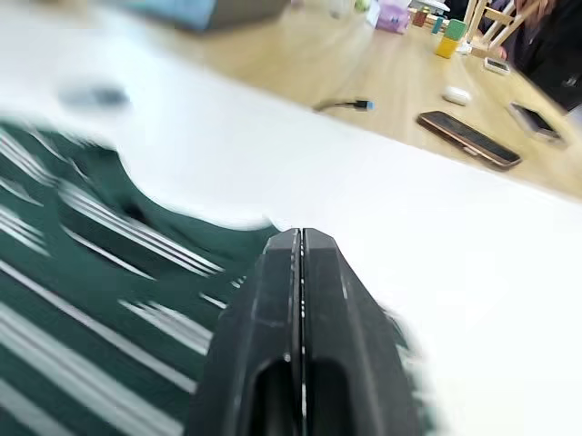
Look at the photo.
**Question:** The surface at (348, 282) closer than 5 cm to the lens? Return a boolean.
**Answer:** False

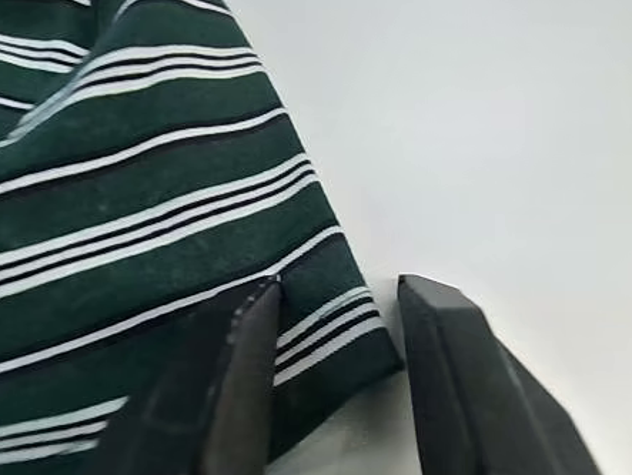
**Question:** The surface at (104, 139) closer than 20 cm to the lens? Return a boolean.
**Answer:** True

